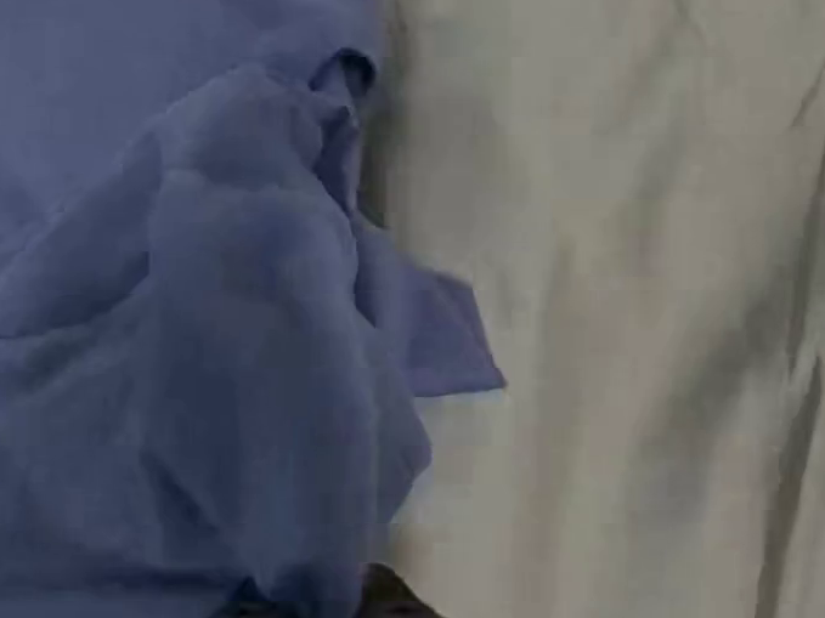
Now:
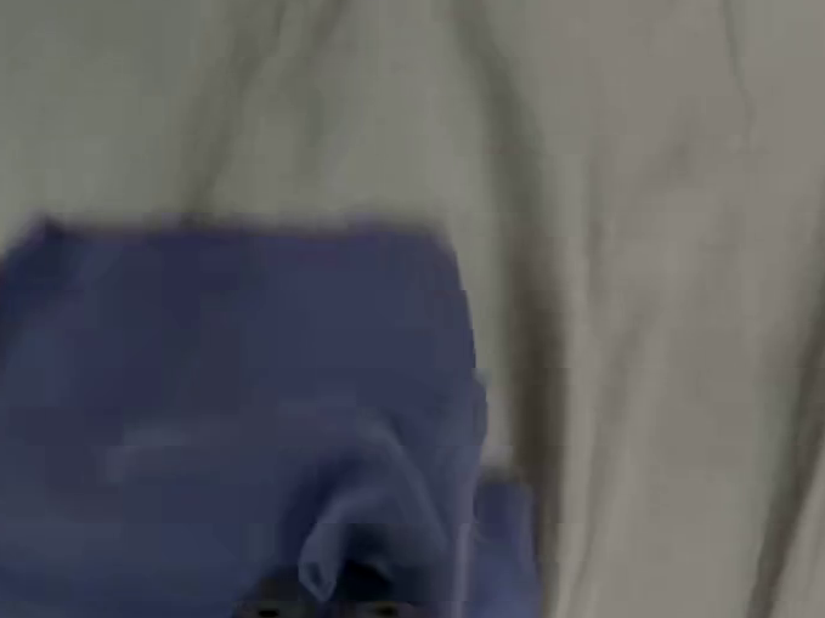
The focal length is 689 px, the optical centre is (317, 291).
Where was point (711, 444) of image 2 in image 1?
[699, 410]
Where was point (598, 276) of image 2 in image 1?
[560, 244]
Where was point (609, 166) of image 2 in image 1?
[561, 131]
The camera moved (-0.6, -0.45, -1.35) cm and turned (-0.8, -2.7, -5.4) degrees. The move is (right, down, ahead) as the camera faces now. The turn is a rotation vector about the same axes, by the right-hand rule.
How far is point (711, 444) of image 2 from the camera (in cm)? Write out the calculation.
Same point in image 1: (699, 410)
Lens distortion: too large to triangulate
Depth by eye ≈ 18.0 cm
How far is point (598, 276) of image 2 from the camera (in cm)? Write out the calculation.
Same point in image 1: (560, 244)
Lens distortion: too large to triangulate
Depth by eye ≈ 21.1 cm
